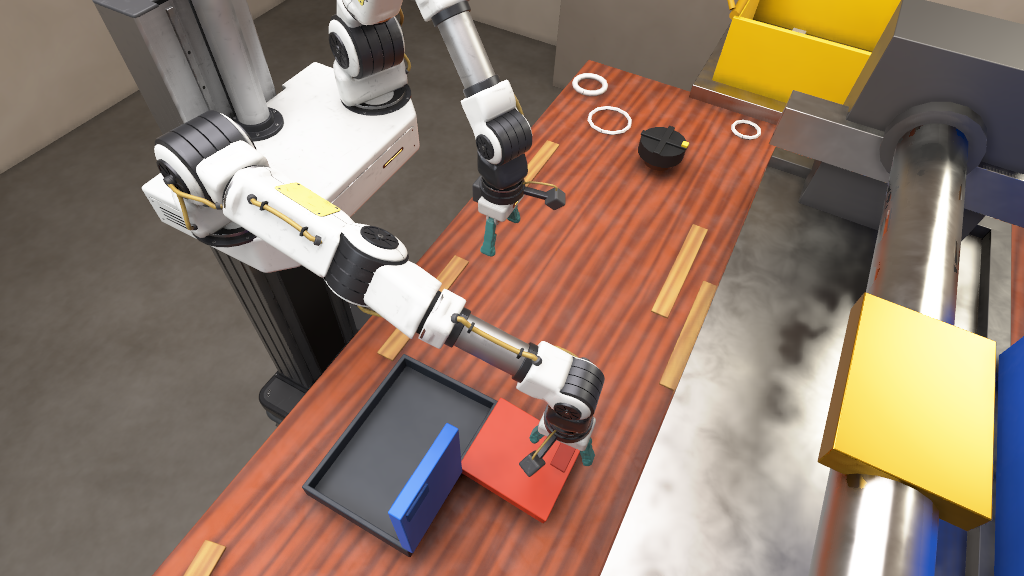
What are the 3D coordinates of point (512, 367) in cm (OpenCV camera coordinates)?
(0.1, 9.9, 74.0)

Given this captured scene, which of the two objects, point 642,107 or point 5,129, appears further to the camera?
point 5,129

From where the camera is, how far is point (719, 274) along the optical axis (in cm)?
126.7

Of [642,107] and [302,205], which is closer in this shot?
[302,205]

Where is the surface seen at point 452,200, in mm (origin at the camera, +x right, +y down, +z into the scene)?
(-247, -364, 2460)

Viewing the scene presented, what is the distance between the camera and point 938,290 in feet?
2.623

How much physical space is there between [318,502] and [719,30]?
7.634 ft

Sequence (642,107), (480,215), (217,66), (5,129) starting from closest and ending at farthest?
(217,66) < (480,215) < (642,107) < (5,129)

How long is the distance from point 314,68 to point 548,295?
2.083ft

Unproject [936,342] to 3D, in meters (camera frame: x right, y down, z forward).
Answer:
(0.530, 0.068, 0.739)

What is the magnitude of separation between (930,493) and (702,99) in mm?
1269

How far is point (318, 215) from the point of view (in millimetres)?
744

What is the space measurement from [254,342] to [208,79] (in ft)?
4.063

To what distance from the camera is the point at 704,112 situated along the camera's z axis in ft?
5.322

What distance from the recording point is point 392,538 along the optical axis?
882mm

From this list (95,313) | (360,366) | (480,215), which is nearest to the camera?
(360,366)

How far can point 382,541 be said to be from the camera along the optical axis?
2.993ft

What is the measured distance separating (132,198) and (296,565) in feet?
6.870

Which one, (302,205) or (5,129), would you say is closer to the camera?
(302,205)

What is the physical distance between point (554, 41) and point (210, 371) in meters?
2.386

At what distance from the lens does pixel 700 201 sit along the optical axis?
4.607ft

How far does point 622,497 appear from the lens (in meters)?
0.967

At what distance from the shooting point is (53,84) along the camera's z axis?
250.7cm
